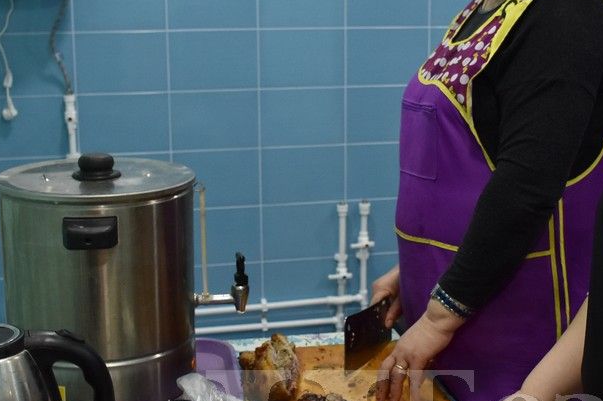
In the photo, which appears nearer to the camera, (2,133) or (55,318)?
(55,318)

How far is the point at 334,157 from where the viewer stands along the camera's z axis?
10.4 feet

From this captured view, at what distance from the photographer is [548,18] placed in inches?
63.0

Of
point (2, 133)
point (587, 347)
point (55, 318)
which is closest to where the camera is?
point (587, 347)

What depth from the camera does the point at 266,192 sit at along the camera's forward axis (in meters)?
3.15

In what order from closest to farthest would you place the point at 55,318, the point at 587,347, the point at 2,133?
the point at 587,347, the point at 55,318, the point at 2,133

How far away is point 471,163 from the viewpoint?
1.71 metres

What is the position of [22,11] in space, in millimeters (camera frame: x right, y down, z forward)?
(-778, -532, 2904)

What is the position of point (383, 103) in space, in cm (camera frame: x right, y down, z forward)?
(26, -31, 315)

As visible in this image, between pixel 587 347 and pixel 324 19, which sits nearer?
pixel 587 347

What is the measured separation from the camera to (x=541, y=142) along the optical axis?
1.55m

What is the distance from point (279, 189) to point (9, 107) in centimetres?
82

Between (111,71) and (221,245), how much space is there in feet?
2.07

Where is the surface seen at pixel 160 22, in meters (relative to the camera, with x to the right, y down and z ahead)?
(-0.41, -0.52, 2.98)

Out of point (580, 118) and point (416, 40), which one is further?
point (416, 40)

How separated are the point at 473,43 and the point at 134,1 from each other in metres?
1.51

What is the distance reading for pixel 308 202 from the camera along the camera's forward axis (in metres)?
3.18

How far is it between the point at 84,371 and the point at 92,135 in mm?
1952

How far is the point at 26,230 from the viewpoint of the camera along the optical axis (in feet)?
4.82

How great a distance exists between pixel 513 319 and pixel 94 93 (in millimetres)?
1720

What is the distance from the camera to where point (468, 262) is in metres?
1.61

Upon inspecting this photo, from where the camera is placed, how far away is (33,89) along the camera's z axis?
296 cm

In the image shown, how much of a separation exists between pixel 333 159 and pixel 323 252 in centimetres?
31
